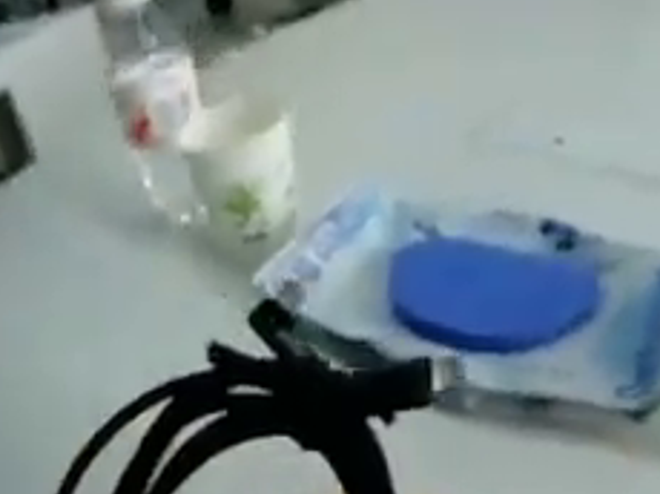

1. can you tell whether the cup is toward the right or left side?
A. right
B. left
B
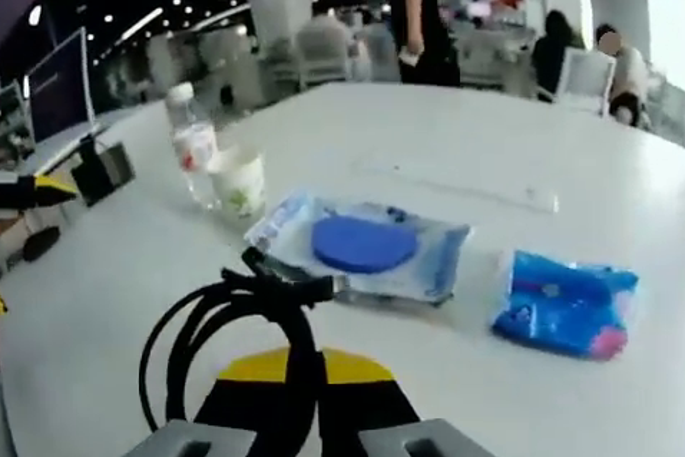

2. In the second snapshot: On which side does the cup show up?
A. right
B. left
B
